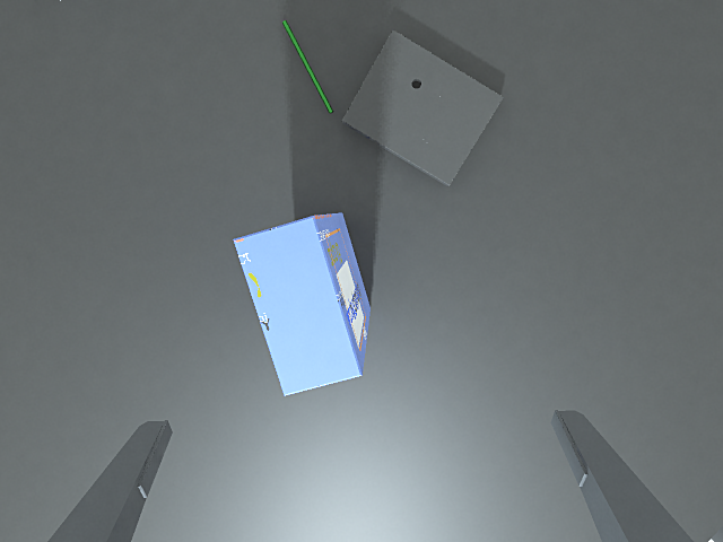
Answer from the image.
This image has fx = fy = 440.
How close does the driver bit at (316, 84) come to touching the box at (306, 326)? about 7 centimetres
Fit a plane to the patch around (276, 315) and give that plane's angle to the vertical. about 90°
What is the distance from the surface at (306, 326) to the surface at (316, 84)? about 19 centimetres
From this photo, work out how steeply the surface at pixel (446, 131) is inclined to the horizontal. about 0°
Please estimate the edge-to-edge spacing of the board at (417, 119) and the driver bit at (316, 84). about 1 centimetre
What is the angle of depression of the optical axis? about 82°
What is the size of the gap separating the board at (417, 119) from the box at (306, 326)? about 5 centimetres
